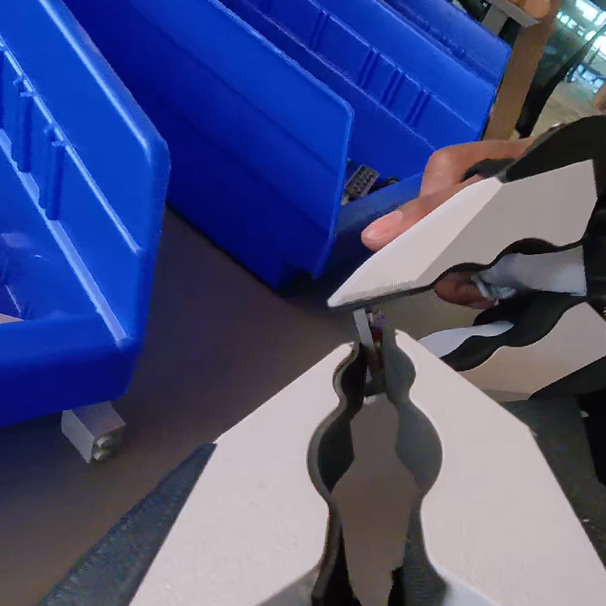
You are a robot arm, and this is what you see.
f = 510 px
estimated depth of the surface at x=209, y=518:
0.077 m.
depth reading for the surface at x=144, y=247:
0.142 m.
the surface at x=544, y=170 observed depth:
0.165 m.
